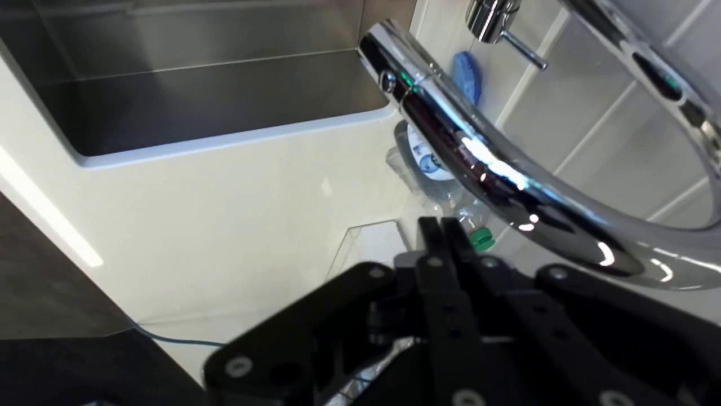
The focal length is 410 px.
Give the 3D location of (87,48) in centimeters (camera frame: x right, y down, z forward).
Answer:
(-37.2, -21.1, 55.9)

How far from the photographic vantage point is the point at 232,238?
2.473 feet

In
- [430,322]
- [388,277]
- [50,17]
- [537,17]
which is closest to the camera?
[430,322]

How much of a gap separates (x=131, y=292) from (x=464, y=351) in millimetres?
846

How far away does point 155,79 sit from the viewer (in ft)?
2.008

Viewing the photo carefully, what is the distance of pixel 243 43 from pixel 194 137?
184 mm

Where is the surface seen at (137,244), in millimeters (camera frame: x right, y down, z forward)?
(-360, 64, 663)

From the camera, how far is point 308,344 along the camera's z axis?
3.62 inches

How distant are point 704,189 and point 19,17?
697 mm

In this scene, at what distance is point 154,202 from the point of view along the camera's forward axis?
59.6 cm

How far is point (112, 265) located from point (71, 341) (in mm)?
2860

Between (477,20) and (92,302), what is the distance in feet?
9.448

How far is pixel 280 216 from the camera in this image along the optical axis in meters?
0.752

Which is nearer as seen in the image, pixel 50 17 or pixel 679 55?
pixel 679 55

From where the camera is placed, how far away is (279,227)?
780 mm

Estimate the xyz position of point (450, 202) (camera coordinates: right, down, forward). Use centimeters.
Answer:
(12.7, -0.4, 59.4)

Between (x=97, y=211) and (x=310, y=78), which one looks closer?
(x=97, y=211)

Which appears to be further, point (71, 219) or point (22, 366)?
point (22, 366)

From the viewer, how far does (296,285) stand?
1.049 meters

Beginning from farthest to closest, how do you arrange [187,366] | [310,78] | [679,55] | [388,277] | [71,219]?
[187,366]
[310,78]
[71,219]
[679,55]
[388,277]

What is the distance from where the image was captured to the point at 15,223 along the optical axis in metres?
1.833

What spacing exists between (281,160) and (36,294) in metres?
2.424

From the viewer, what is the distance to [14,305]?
7.514 feet
